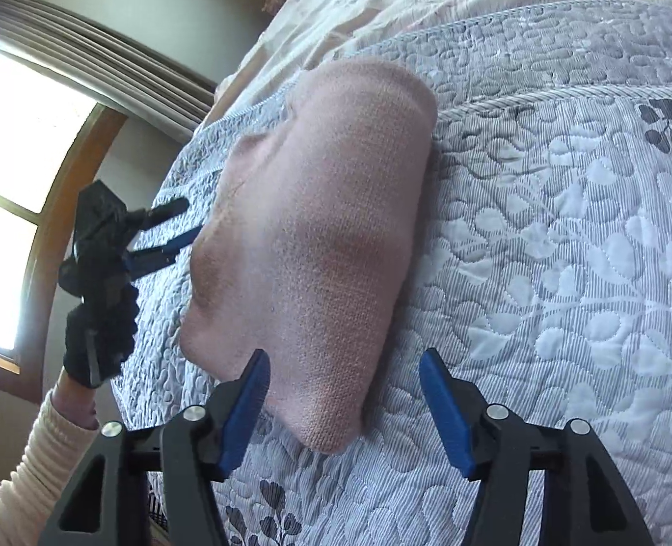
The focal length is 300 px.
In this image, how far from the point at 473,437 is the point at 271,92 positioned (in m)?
0.612

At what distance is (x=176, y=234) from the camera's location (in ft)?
1.752

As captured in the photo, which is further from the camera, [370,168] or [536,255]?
[370,168]

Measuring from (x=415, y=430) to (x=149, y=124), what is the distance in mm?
1536

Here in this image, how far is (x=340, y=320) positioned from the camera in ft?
0.570

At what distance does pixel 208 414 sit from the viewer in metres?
0.076

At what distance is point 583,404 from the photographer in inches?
3.82

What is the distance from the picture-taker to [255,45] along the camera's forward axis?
2.736ft

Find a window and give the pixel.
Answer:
(10,162)

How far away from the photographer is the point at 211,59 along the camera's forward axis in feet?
3.722

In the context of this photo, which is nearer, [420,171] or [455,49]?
[420,171]

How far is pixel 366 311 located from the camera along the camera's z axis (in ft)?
0.579

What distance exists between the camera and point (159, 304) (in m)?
0.453

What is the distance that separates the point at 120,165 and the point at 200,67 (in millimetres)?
598

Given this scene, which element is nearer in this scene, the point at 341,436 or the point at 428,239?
the point at 341,436

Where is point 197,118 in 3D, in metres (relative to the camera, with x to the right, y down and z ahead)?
(-0.636, -0.704, 1.139)

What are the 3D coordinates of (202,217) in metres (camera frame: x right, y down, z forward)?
(-0.217, -0.091, 0.452)

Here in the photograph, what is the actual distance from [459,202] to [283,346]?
16.0cm
